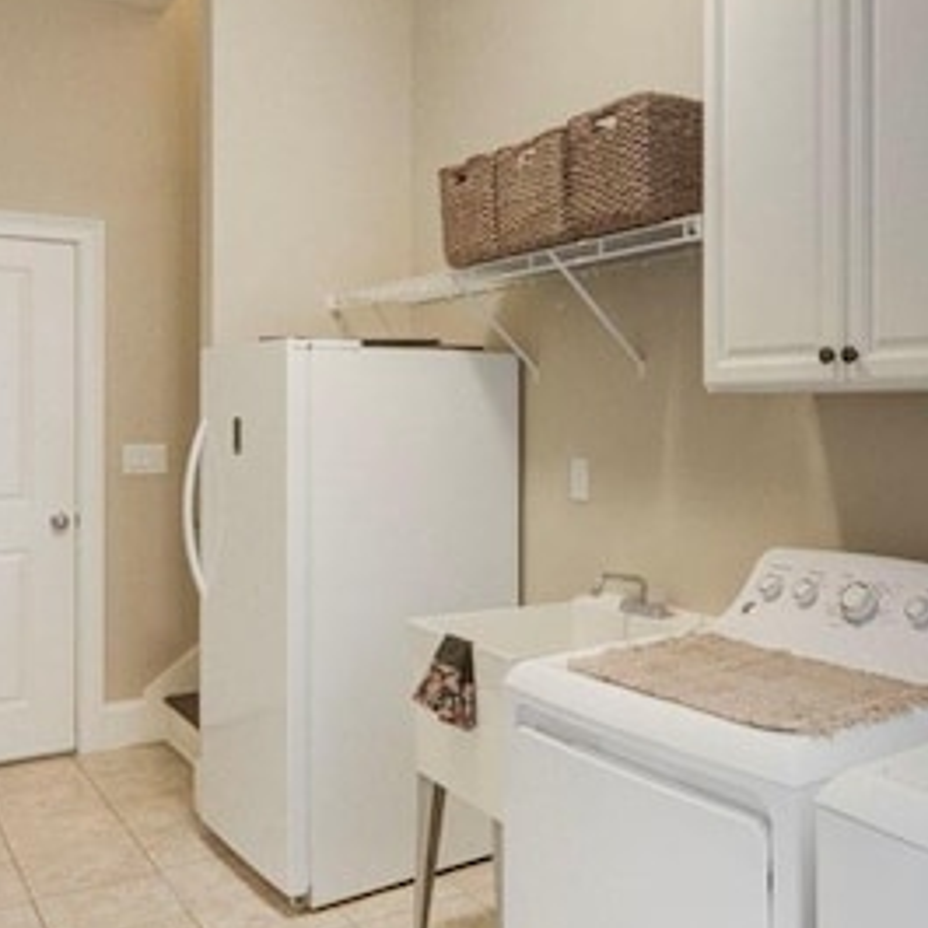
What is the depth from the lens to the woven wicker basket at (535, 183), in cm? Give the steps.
Edge pixels: (530, 137), (531, 253)
Physical span parallel to the image plane ≈ 27.2 cm
Apparent span = √((531 - 530)² + (253 - 137)²) = 116 px
Focal length ≈ 1190 px
Distance from the camera = focal length · physical span / apparent span = 1190 · 27.2 / 116 = 279.0 cm
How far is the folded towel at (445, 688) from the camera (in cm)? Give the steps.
Edge pixels: (449, 633), (449, 725)
Physical span parallel to the image plane ≈ 20.4 cm
Apparent span = 725 - 633 = 92 px
Distance from the camera = focal length · physical span / apparent span = 1190 · 20.4 / 92 = 263.9 cm
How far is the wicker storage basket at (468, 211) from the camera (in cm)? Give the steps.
Edge pixels: (467, 158), (469, 267)
Physical span parallel to the image plane ≈ 28.1 cm
Apparent span = √((469 - 467)² + (267 - 158)²) = 109 px
Distance from the camera = focal length · physical span / apparent span = 1190 · 28.1 / 109 = 306.8 cm
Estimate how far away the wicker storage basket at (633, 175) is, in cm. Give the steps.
Edge pixels: (633, 93), (633, 230)
Physical span parallel to the image plane ≈ 28.6 cm
Apparent span = 230 - 93 = 137 px
Distance from the camera = focal length · physical span / apparent span = 1190 · 28.6 / 137 = 248.4 cm
